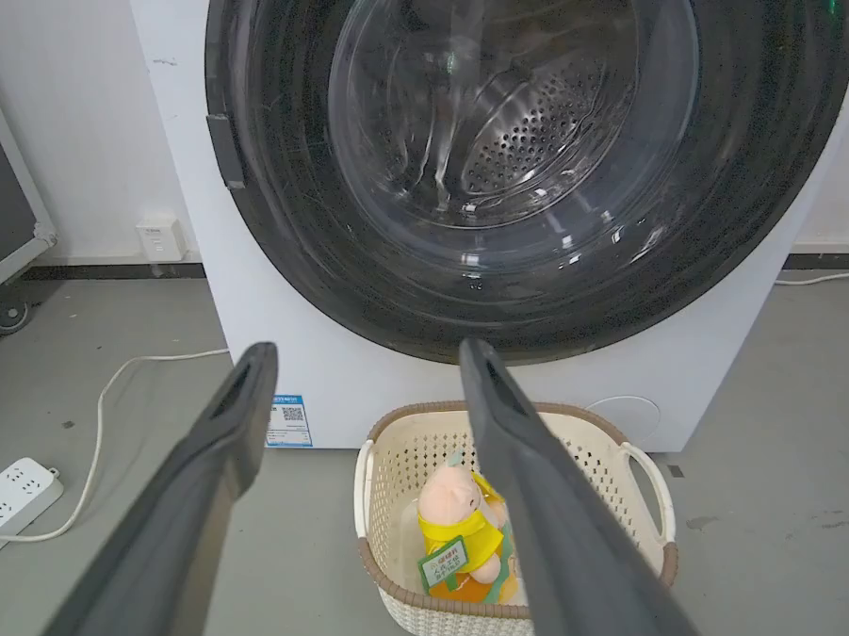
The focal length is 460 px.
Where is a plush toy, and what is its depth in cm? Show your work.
Pixel: (462, 507)
Edge pixels: (419, 495), (501, 541)
Span in the image = sqrt((501 - 419)**2 + (541 - 495)**2) = 94 px
Actual span ~ 9.7 cm
Depth = focal length * actual span / span in the image = 460 * 9.7 / 94 = 47.5 cm
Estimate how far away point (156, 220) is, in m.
1.08
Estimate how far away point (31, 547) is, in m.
0.62
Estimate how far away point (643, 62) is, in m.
0.40
